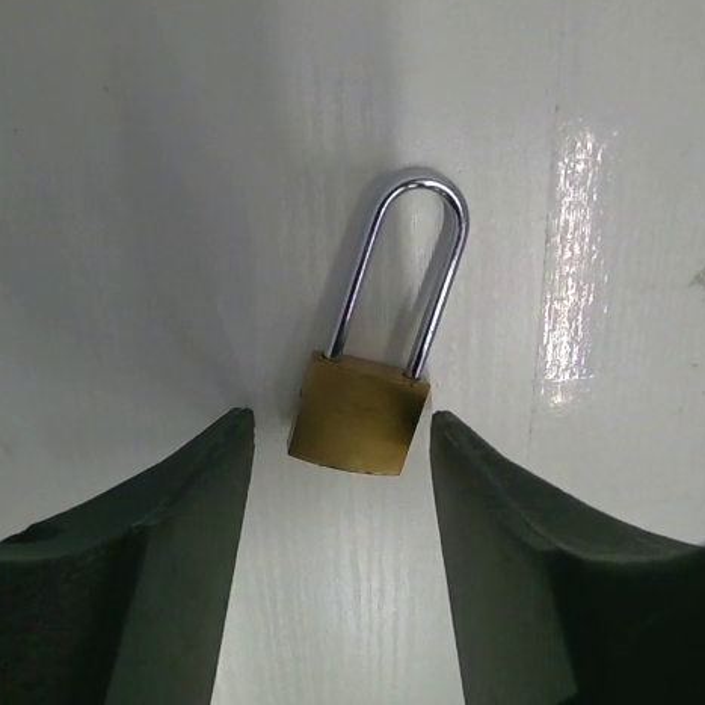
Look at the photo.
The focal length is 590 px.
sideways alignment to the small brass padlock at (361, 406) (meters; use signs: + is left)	-0.006
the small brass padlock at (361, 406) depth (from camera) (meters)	0.142
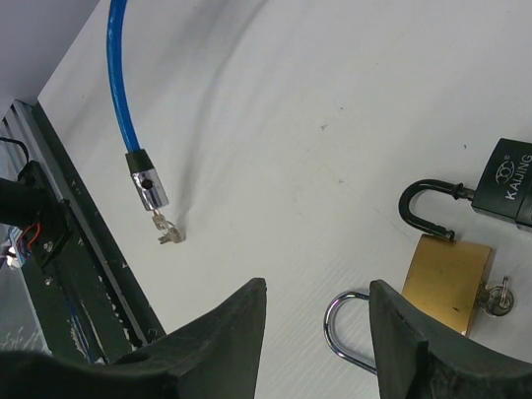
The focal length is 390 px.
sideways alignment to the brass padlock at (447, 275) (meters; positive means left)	-0.088
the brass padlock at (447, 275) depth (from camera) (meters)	0.263
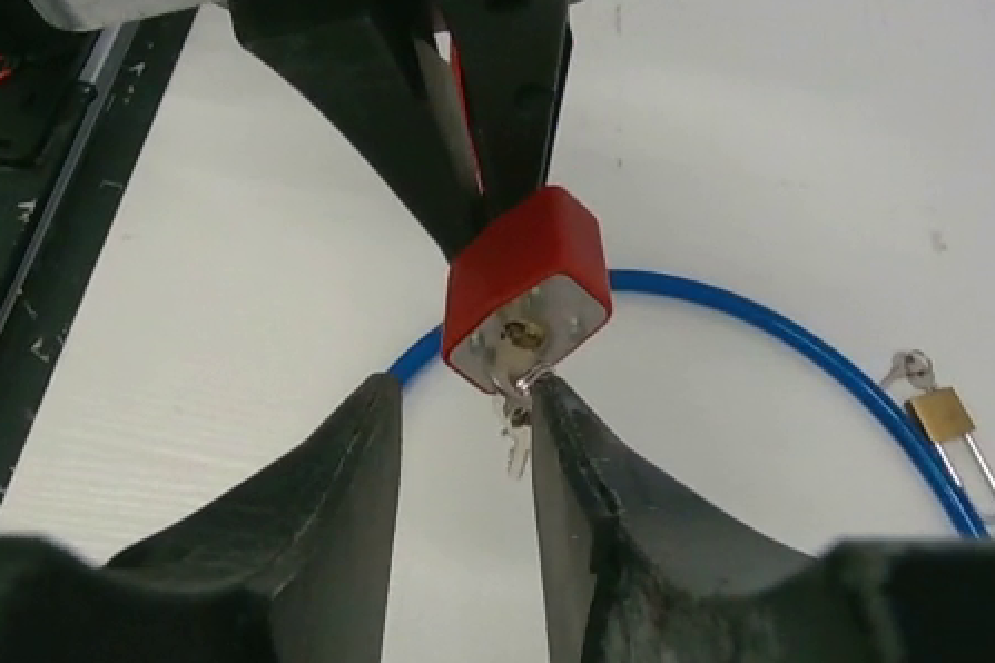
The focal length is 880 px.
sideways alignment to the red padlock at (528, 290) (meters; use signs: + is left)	-0.012
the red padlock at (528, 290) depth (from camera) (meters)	0.165
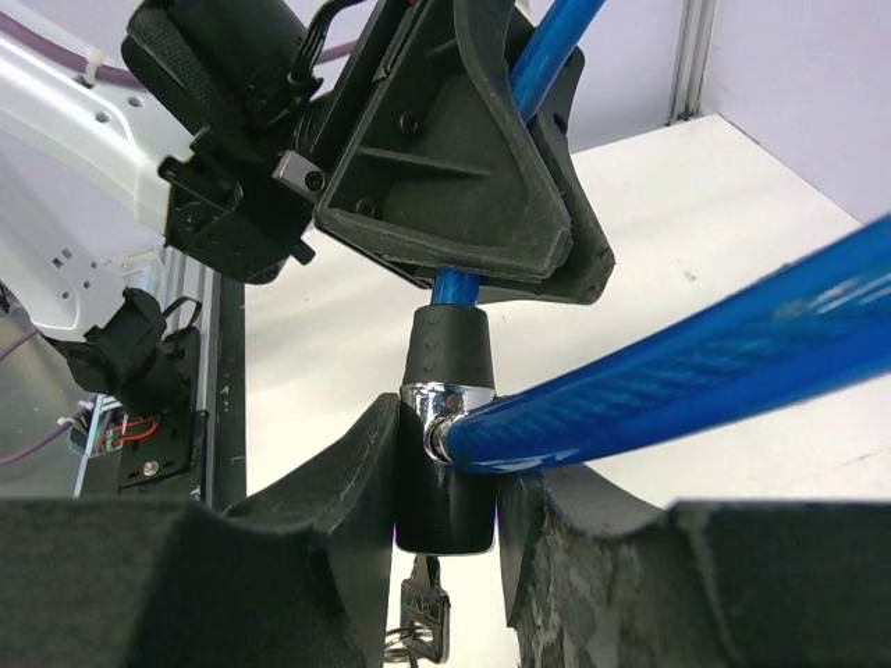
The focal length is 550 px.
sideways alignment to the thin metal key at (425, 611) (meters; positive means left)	0.005
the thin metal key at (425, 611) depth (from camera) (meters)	0.128
